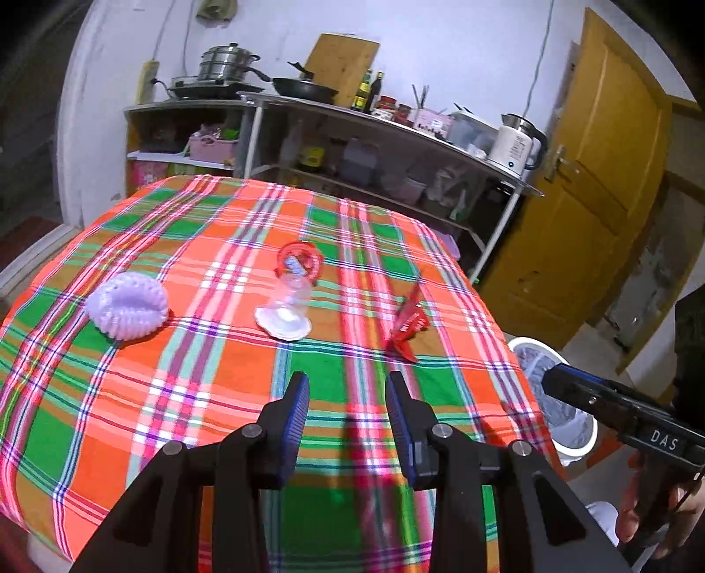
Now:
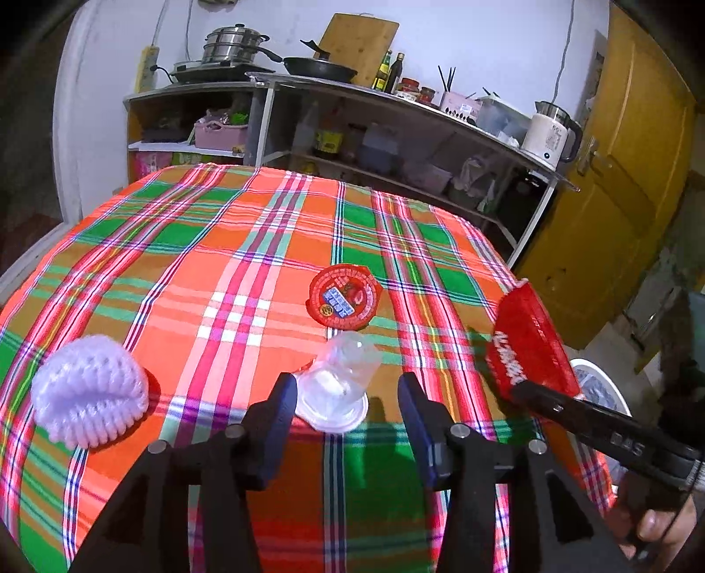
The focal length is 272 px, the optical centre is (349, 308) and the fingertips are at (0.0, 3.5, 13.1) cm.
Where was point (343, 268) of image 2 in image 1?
[298, 243]
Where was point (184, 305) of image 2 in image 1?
[191, 269]
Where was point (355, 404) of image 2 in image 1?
[301, 326]
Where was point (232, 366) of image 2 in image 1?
[223, 302]
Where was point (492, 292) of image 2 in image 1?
[429, 273]
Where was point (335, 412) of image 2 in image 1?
[286, 328]
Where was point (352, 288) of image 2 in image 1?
[303, 256]
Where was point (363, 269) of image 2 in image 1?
[312, 245]
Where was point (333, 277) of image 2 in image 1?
[291, 249]
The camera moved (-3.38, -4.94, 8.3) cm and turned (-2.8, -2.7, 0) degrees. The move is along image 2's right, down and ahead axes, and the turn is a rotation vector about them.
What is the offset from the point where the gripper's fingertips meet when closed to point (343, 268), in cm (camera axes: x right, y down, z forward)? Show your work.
Match in image 1: (298, 243)
Lens distortion: small
Without the rotation = (298, 243) rotated by (2.8, 2.7, 0) degrees = (311, 229)
Shift in y = 229 - 268 = -39 px
Pixels from centre = 229 - 308 = -79 px
Depth = (focal length * move down - pixels from centre * move ahead) / shift = (272 * (-4.94) - (-79) * 8.3) / (-39) = (-1343.68 - (-655.7)) / (-39) = -687.98 / (-39) = 17.6 cm
Right of the camera = (x - centre x) * depth / focal length = (343 - 349) * 17.6 / 272 = -0.4 cm
Down from the camera = (y - centre y) * depth / focal length = (268 - 308) * 17.6 / 272 = -2.6 cm
Offset = (right, down, depth) - fingertips = (-0.4, -2.6, 17.6) - (0.0, 3.5, 13.1) = (-0.4, -6.1, 4.5) cm
Would the fingertips close on that exact spot? no
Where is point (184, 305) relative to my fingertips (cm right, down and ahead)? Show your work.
Match in image 1: (191, 269)
Lens distortion: too large to triangulate
Depth by eye ~ 16.2 cm
Right of the camera ~ -11.4 cm
Down from the camera ~ -0.2 cm
Offset = (right, down, depth) - fingertips = (-11.4, -0.2, 16.2) - (0.0, 3.5, 13.1) = (-11.4, -3.7, 3.1) cm
Would the fingertips close on that exact spot? no
